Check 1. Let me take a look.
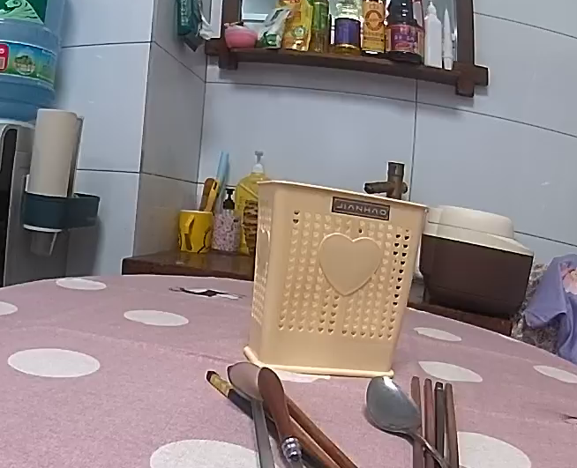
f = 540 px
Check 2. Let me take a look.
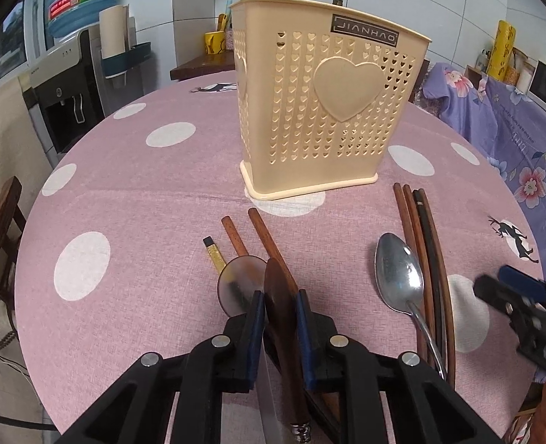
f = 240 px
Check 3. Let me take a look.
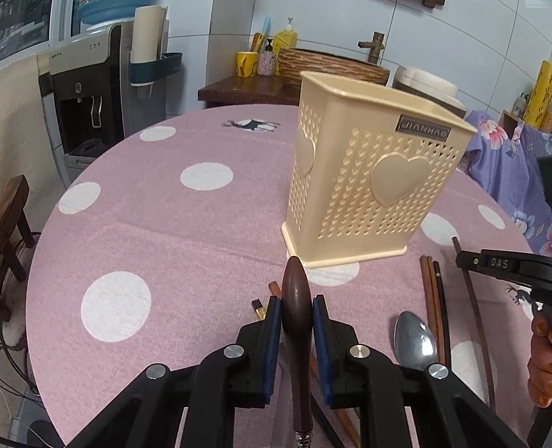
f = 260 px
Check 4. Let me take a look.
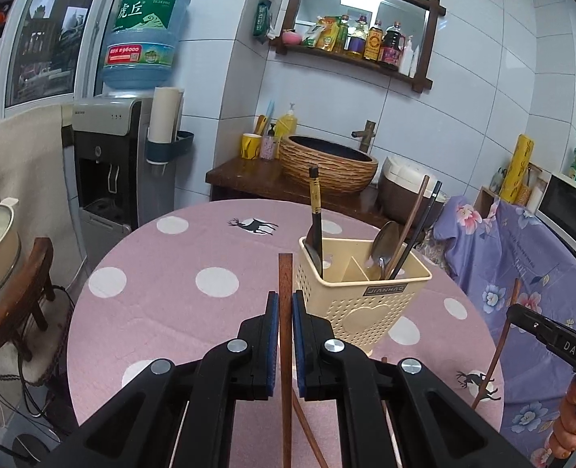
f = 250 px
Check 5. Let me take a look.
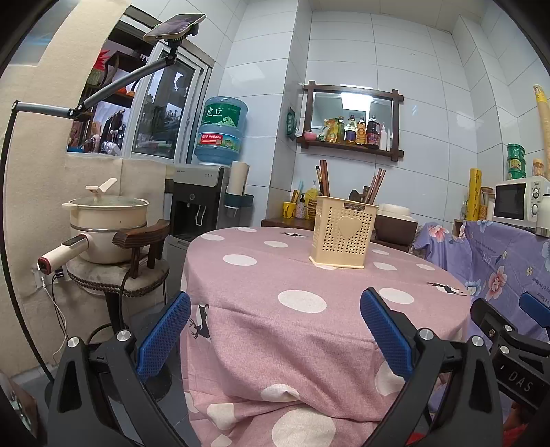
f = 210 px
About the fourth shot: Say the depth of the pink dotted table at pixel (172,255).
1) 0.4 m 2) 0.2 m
1
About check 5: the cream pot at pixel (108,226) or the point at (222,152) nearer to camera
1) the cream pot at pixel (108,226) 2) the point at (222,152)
1
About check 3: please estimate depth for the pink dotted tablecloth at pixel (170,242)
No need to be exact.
0.2 m.
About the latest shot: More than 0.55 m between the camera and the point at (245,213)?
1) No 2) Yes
2
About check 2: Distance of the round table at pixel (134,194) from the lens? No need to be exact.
0.2 m.
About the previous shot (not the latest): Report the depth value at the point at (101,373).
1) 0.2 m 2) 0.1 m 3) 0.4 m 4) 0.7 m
1
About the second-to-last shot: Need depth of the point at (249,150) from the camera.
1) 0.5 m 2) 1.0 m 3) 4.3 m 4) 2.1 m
2
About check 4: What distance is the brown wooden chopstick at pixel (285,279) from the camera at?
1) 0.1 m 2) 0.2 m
1
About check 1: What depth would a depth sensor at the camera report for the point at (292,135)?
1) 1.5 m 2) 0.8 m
1
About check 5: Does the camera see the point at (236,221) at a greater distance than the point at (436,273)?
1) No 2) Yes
2
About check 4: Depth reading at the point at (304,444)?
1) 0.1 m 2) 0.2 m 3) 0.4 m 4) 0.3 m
2
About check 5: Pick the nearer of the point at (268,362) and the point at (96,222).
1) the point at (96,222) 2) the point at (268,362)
2
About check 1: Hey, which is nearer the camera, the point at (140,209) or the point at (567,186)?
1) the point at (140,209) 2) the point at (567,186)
1
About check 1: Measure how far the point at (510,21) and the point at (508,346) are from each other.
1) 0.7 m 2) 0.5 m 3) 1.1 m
3
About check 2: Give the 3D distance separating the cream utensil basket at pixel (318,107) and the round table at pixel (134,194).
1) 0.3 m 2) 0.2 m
2
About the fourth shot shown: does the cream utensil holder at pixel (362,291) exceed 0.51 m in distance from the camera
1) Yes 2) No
2
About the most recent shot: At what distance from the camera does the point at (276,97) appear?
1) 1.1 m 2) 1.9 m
1
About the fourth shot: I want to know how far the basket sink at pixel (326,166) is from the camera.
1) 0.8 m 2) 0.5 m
1
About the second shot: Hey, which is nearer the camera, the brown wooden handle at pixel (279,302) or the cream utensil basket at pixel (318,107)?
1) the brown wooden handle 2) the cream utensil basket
1
